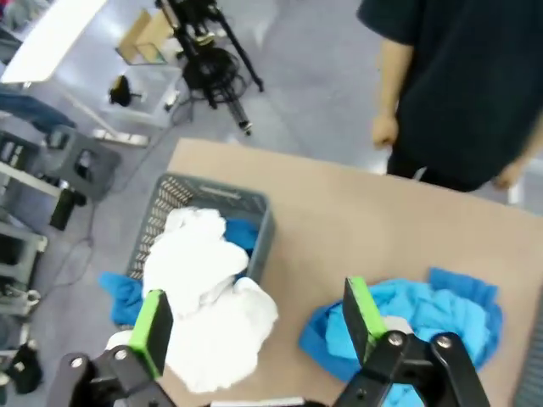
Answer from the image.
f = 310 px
(1) Which is nearest the camera out of pixel (364, 142) and pixel (69, 117)?
Solution: pixel (364, 142)
(2) How far is pixel (104, 79) from me, looking through this camera? Write numbers in words.
Solution: two hundred nineteen centimetres
(3) Distance from pixel (35, 383) to pixel (336, 110)? Write numbers in words.
Solution: two hundred seventy-three centimetres
(4) Which one's nearer, pixel (64, 109) or pixel (336, 110)?
Solution: pixel (336, 110)
(5) Compared with pixel (187, 48), is pixel (35, 383) closer to the camera?
Solution: nope
